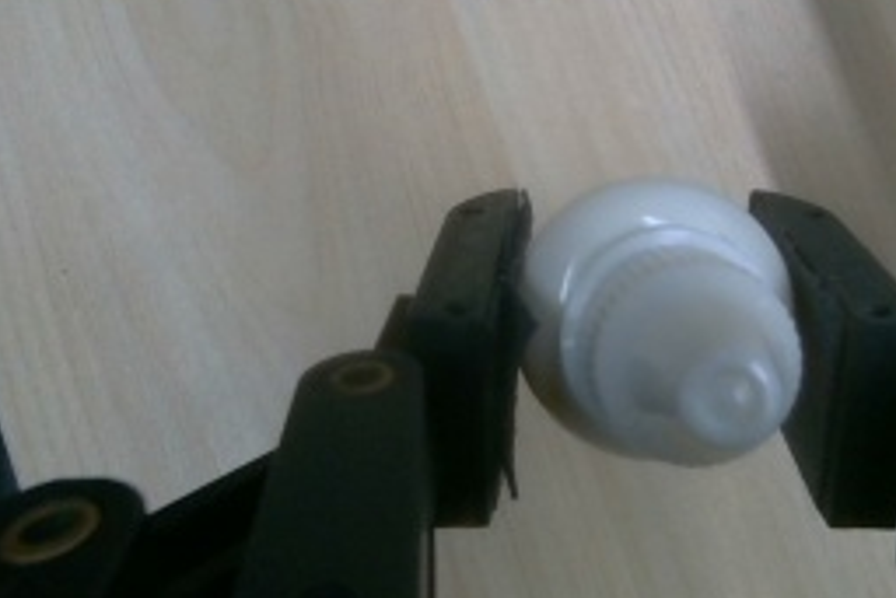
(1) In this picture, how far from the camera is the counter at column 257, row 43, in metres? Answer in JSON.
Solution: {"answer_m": 0.151}
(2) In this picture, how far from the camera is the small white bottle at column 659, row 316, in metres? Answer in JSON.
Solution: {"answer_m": 0.073}
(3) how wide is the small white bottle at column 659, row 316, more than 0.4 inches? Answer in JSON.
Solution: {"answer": true}
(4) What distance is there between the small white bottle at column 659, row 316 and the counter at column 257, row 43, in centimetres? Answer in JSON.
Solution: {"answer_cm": 11.3}
